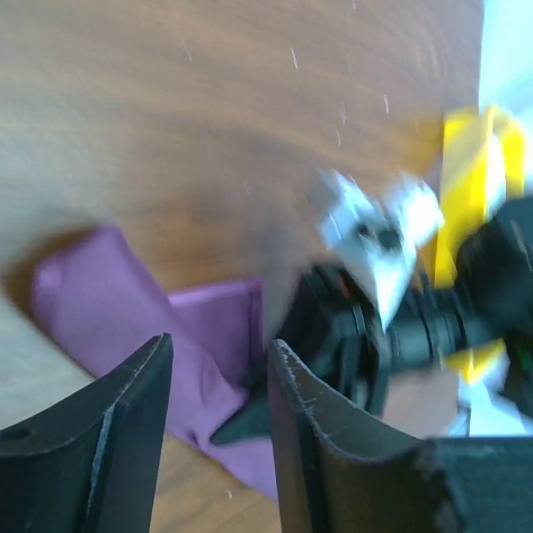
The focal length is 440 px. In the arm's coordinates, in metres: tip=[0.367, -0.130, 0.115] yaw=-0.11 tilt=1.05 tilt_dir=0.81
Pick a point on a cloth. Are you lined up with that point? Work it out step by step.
Cloth: pixel (98, 303)
Spot straight below the gripper: (77, 311)
Offset right in the picture ≈ 0.012 m
Offset up in the picture ≈ 0.002 m
Picture right, in the arm's axes = (cos(yaw), sin(yaw)) = (cos(-0.11), sin(-0.11)) = (0.994, -0.110)
Picture up, in the arm's axes = (-sin(yaw), cos(yaw)) = (0.110, 0.994)
Move = offset right × picture right + offset up × picture up = 0.012 × (0.994, -0.110) + 0.002 × (0.110, 0.994) = (0.012, 0.001) m
New position = tip + move = (0.367, -0.130) + (0.012, 0.001) = (0.379, -0.129) m
Distance to move = √(0.012² + 0.001²) = 0.012 m
Lined up (within 0.02 m)? 0.012 < 0.02, so yes
